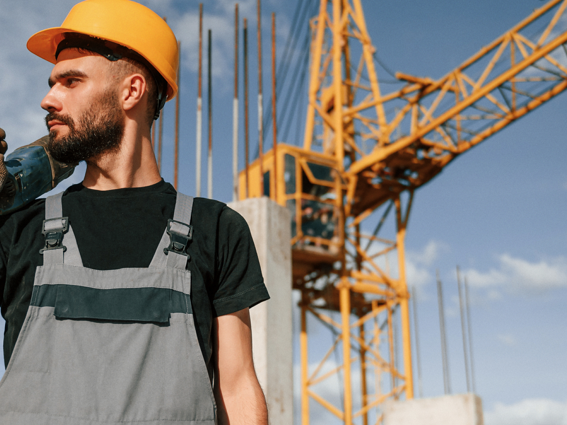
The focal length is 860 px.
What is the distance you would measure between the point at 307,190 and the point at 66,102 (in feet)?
54.5

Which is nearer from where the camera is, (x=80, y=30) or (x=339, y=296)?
(x=80, y=30)

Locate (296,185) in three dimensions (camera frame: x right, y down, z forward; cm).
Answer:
(28, -57, 1809)

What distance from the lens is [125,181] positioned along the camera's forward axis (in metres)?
2.13

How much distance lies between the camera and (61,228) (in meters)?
1.91

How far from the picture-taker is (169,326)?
185 centimetres

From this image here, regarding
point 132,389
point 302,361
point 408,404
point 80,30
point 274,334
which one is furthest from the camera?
point 302,361

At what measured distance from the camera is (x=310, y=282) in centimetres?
1990

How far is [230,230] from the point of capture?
2.06 metres

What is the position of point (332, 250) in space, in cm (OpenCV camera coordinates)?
(104, 80, 1836)

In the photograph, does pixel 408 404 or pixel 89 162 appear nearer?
pixel 89 162

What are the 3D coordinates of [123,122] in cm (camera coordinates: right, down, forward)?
(-40, -22, 214)

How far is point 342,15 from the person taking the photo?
2143 centimetres

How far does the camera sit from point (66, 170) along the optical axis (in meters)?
2.09

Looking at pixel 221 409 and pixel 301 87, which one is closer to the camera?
pixel 221 409

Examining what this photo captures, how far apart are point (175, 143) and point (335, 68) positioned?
42.6 feet

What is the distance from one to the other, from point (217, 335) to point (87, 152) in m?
0.55

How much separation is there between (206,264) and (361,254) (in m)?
18.1

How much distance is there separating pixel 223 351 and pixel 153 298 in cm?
23

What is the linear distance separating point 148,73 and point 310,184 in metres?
16.6

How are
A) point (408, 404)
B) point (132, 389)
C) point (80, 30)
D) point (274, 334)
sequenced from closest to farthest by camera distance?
point (132, 389)
point (80, 30)
point (274, 334)
point (408, 404)

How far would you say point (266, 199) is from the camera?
673cm

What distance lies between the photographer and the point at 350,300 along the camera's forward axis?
64.9ft
